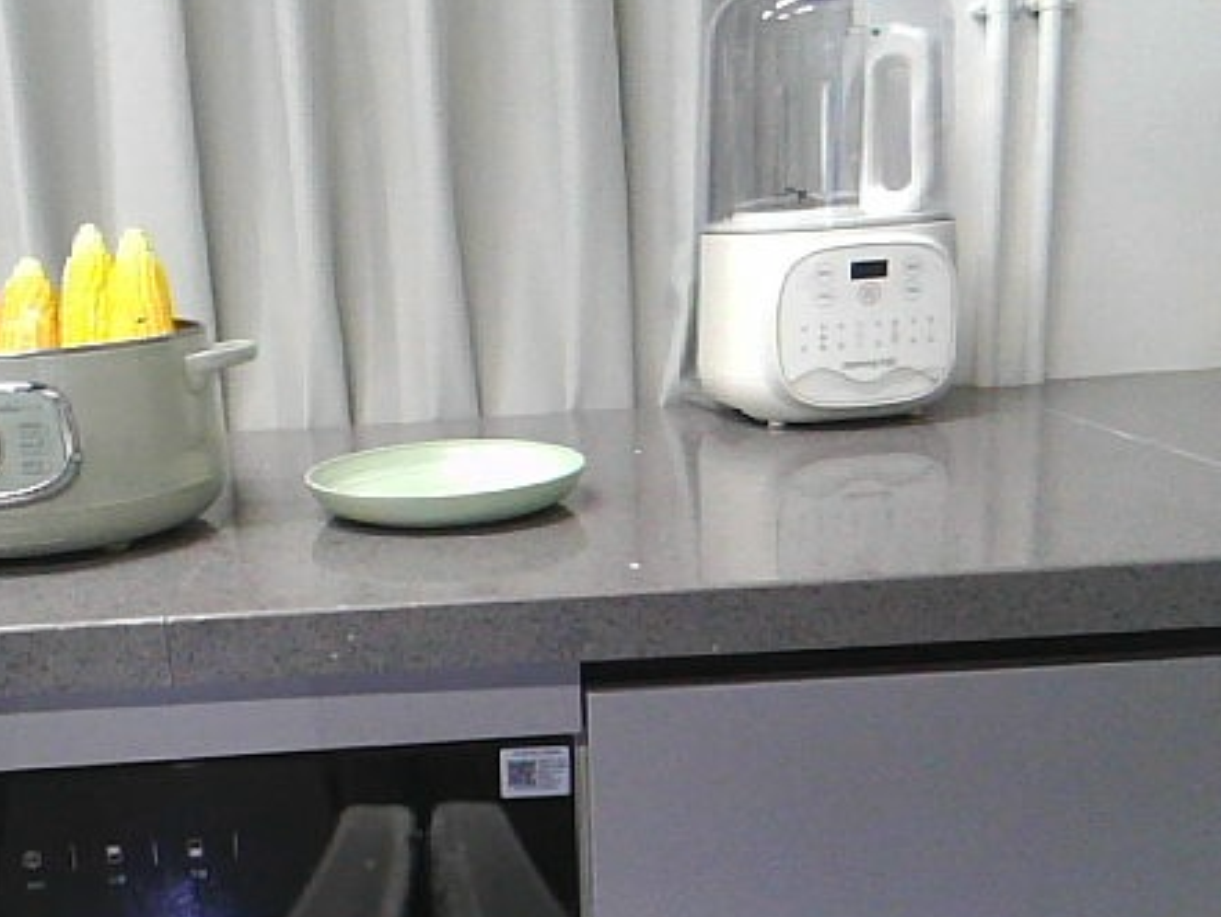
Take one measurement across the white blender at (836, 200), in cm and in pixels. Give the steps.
Actual size ≈ 21.6 cm
Endpoints: (703, 200), (940, 200)
Size in the image = 940 − 703 = 237 px
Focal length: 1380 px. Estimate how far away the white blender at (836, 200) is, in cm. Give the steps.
Depth = focal length × actual size / size in the image = 1380 × 21.6 / 237 = 125.8 cm
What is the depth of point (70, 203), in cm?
130.2
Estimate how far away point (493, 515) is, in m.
0.880
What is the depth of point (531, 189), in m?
1.304
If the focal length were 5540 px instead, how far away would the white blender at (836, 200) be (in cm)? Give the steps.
Depth = focal length × actual size / size in the image = 5540 × 21.6 / 237 = 504.9 cm
